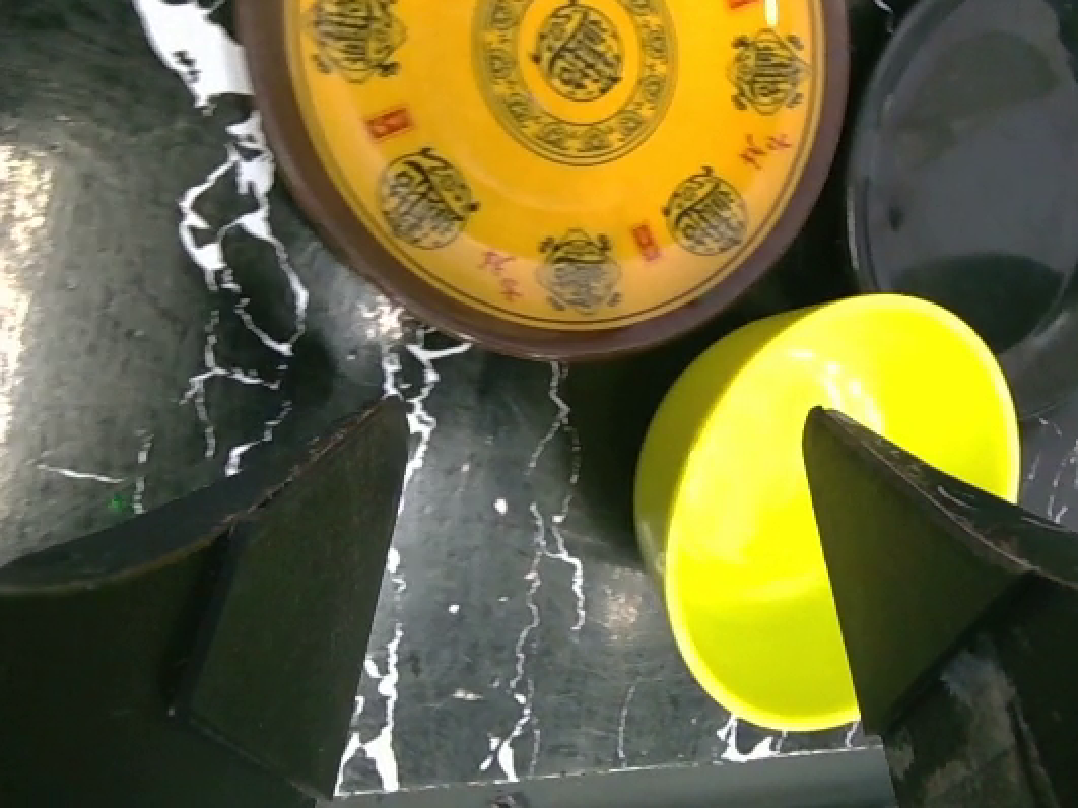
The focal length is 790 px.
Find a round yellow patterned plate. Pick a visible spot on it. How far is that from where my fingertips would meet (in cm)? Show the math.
Where the fingertips would meet: at (609, 431), depth ≈ 14.9 cm
Round yellow patterned plate: at (547, 55), depth ≈ 19.4 cm
Forward = object depth − fingertip depth = 19.4 − 14.9 = 4.5 cm
Right of the fingertips ≈ -1.6 cm
Down from the fingertips ≈ -8.6 cm
Straight-line distance = √(forward² + right² + down²) = √(4.5² + (-1.6)² + (-8.6)²) = 9.8 cm
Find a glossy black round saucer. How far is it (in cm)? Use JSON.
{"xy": [1007, 163], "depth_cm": 27.2}
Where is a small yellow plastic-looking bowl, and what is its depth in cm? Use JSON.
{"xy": [723, 502], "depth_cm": 23.6}
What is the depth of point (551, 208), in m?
0.200
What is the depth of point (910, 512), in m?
0.100
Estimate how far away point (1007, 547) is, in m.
0.084
